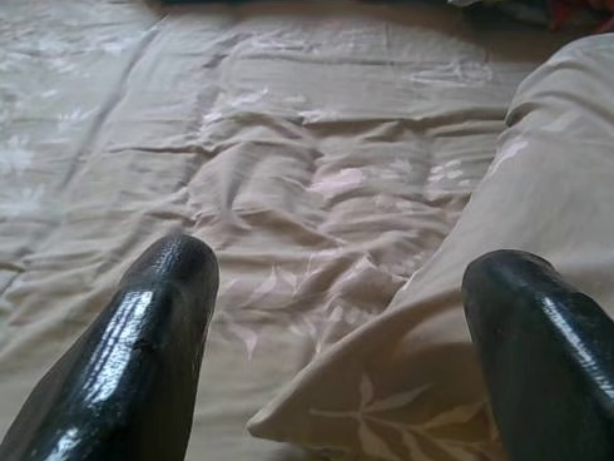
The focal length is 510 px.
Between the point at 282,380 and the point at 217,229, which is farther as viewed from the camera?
the point at 217,229

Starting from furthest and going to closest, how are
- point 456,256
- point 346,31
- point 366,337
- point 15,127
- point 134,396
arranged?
point 346,31 > point 15,127 > point 456,256 > point 366,337 > point 134,396

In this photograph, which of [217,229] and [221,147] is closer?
[217,229]

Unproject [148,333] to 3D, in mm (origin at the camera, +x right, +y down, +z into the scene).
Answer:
(-21, 14, 67)

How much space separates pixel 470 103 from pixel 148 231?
0.489 m

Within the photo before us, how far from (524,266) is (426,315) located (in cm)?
24.7

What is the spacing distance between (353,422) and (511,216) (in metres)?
0.204

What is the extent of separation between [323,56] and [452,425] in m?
0.665

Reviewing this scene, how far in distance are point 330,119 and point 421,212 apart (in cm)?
21.8

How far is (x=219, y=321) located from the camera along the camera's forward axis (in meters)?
0.447

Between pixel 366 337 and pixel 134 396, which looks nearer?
pixel 134 396

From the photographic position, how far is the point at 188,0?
1.014 m

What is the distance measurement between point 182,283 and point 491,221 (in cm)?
37.0

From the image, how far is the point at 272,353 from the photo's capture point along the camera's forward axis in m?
0.422

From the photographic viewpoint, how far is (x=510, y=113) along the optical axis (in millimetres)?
636

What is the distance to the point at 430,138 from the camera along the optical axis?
0.682 metres

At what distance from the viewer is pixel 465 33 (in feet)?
2.953

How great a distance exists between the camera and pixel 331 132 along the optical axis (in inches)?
27.24

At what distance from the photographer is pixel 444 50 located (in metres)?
0.854

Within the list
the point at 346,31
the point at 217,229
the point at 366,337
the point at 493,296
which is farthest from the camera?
the point at 346,31

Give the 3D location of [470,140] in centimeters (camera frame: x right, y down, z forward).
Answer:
(21.7, -11.9, 67.6)

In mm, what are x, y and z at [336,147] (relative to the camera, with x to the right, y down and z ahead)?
(38, -108, 665)

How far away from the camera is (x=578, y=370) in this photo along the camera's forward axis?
6.5 cm
